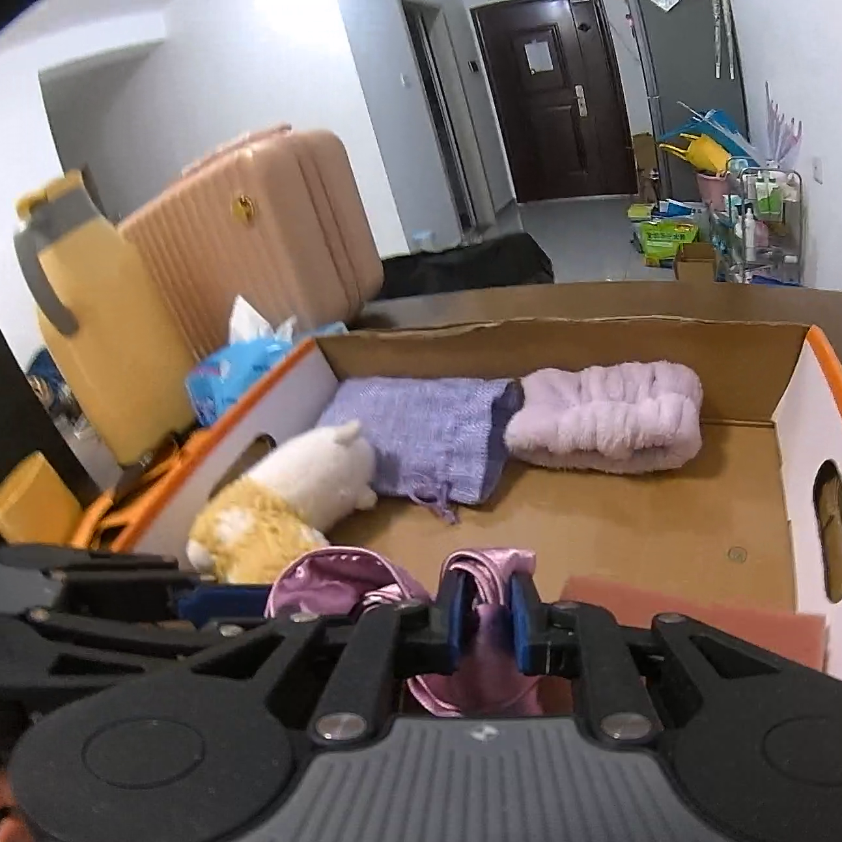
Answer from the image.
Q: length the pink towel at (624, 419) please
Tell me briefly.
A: Around 100 mm long.
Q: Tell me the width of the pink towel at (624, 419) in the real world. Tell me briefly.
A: 59 mm, roughly.
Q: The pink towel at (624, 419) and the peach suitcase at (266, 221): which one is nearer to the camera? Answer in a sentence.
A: The closer one is the pink towel.
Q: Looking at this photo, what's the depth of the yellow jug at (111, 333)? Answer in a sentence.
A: It's about 344 mm away.
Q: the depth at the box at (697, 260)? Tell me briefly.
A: About 1732 mm from the camera.
